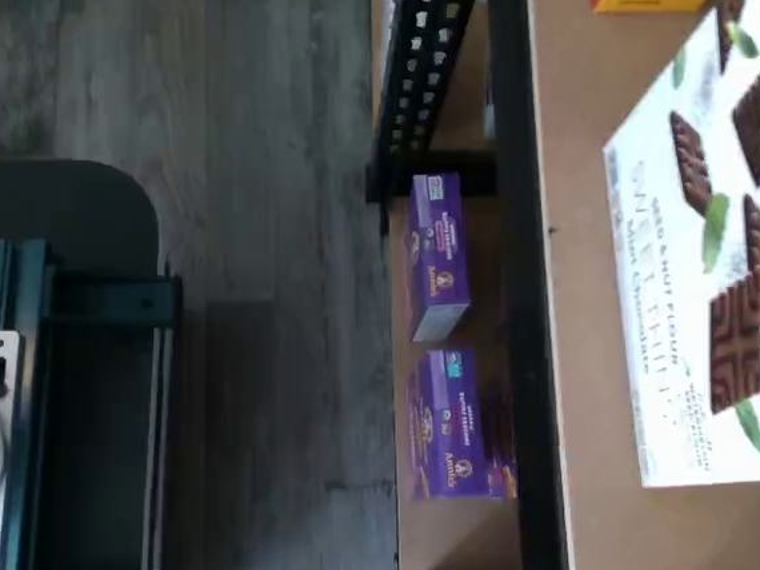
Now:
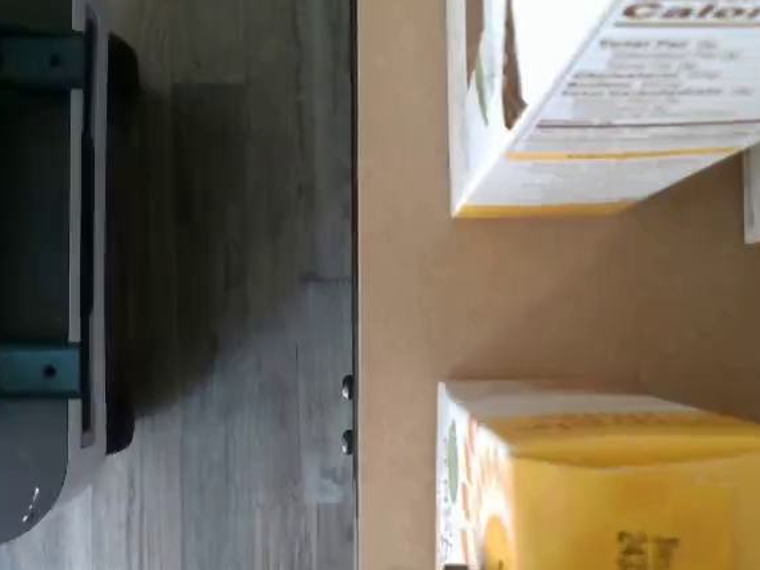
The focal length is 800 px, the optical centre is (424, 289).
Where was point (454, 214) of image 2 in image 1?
[645, 485]
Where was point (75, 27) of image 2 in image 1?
[160, 273]
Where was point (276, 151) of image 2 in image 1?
[303, 363]
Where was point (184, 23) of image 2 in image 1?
[219, 248]
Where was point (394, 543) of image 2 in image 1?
out of view
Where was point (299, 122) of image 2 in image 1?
[324, 335]
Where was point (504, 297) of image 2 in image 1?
[691, 558]
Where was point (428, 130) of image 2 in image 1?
[616, 416]
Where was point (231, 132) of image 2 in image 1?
[260, 347]
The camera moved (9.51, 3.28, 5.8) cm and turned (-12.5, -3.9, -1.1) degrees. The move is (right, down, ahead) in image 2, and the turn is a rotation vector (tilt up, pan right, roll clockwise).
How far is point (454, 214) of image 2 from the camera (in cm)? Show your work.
In image 1: (645, 485)
Lens distortion: small
Without the rotation = (645, 485) rotated by (12.5, 3.9, 1.1) degrees = (695, 313)
Shift in x = 695 − 454 = 241 px
Pixels from centre = 695 − 424 = 271 px
Depth = (focal length × move right − pixels from centre × move ahead) ÷ shift = (800 × 9.51 − 271 × 5.8) ÷ 241 = (7608 − 1571.8) ÷ 241 = 6036.2 ÷ 241 = 25.0 cm
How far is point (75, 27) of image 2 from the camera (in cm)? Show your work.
In image 1: (160, 273)
Lens distortion: small
Without the rotation = (160, 273) rotated by (12.5, 3.9, 1.1) degrees = (215, 92)
Shift in x = 215 − 75 = 140 px
Pixels from centre = 215 − 424 = -209 px
Depth = (focal length × move right − pixels from centre × move ahead) ÷ shift = (800 × 9.51 − (-209) × 5.8) ÷ 140 = (7608 − (-1212.2)) ÷ 140 = 8820.2 ÷ 140 = 63.0 cm
